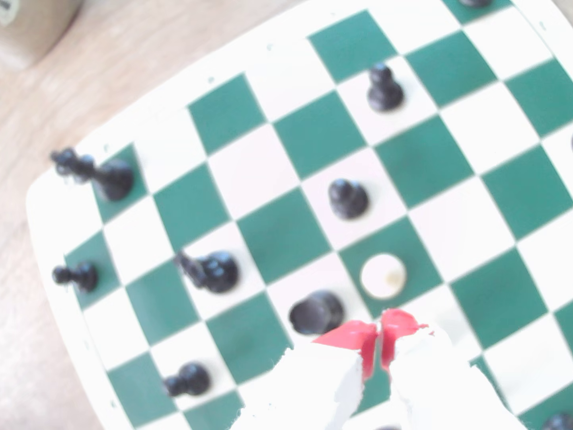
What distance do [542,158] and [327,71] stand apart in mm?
117

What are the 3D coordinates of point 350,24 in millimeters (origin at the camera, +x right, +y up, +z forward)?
(32, 103, 246)

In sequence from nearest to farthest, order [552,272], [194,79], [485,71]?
[552,272] < [485,71] < [194,79]

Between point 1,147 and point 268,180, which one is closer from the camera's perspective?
point 268,180

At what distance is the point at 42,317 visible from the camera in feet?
0.888

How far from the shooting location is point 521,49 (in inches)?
8.59

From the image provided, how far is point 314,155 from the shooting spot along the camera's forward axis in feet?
0.778

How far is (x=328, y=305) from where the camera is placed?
0.207 metres

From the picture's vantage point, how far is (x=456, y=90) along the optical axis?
0.224m

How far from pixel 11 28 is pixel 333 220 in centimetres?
27.4

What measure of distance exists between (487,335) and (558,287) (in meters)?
0.040

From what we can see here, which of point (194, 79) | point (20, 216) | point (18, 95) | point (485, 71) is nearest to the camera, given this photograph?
point (485, 71)

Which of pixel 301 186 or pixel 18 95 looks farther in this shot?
pixel 18 95

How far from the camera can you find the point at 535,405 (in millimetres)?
188

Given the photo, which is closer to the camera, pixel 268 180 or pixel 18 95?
pixel 268 180

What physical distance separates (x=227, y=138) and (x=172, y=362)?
0.120 metres

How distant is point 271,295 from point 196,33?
0.162 meters

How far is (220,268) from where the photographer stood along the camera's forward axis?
0.729 ft

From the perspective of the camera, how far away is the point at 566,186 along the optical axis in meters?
0.201

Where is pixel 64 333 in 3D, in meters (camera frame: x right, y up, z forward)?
(-0.139, -0.072, 0.263)

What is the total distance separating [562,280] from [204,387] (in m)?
0.180

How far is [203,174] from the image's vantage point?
0.252 meters

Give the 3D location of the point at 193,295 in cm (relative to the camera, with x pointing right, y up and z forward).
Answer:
(-4.7, -4.0, 24.2)
